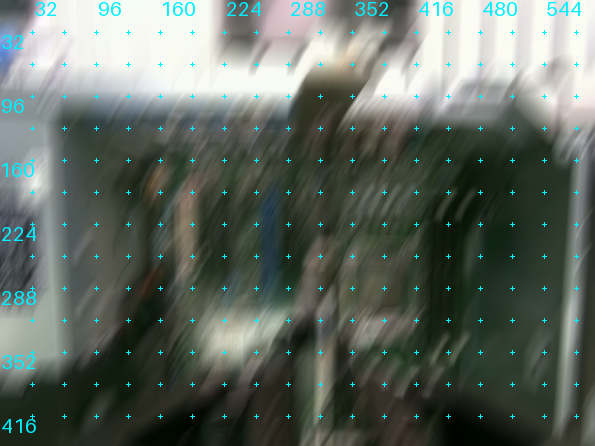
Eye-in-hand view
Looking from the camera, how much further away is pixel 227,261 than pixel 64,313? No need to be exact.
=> My estimate is 6 in.
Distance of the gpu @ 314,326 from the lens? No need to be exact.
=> Estimated at 5 in.
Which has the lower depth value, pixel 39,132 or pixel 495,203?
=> pixel 39,132
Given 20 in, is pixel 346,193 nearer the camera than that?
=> yes
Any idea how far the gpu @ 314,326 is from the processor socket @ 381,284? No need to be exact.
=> 10 in
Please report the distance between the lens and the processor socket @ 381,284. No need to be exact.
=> About 15 in.
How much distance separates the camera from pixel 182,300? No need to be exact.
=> The camera is 15 in from pixel 182,300.
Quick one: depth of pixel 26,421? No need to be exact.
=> Maybe 9 in.
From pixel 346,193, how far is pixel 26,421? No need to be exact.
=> ~12 in
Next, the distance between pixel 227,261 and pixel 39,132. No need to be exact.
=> 8 in
